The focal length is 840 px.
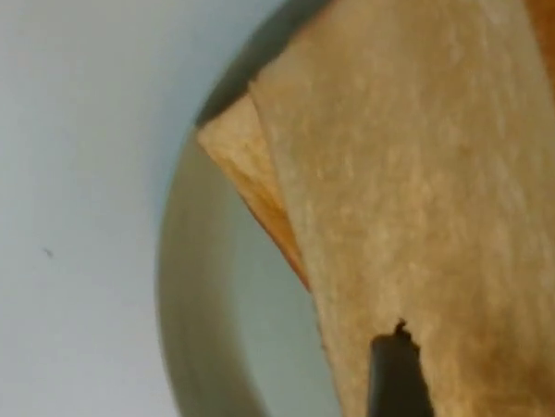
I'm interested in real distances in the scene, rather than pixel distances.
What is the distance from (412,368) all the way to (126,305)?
166 millimetres

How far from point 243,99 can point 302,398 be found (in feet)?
0.275

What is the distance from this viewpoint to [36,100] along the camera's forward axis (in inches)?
10.57

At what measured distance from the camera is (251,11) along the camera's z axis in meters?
0.246

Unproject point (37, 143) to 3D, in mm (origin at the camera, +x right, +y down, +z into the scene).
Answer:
(-78, -21, 268)

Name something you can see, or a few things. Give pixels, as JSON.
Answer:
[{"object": "slice", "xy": [447, 168]}]

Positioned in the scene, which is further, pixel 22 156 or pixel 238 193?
pixel 22 156

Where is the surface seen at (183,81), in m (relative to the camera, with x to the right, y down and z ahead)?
(-0.028, -0.039, 0.252)

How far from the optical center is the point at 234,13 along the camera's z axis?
0.247 meters

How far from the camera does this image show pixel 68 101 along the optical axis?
26.5 cm

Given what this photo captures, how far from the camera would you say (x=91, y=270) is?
259 mm

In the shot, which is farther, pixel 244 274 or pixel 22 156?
pixel 22 156

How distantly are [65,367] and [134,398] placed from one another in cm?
2.6

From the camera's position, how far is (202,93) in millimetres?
250

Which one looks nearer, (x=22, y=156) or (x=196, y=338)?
(x=196, y=338)

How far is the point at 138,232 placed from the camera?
255 millimetres

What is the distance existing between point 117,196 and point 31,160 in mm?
34

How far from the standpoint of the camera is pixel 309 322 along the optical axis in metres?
0.233
